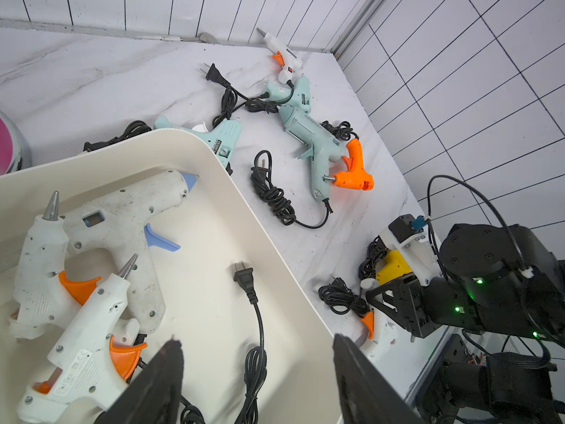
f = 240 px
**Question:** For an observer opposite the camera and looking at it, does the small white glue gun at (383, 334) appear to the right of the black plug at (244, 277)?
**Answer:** no

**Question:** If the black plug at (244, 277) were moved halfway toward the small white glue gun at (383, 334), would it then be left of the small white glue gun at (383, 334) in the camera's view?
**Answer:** yes

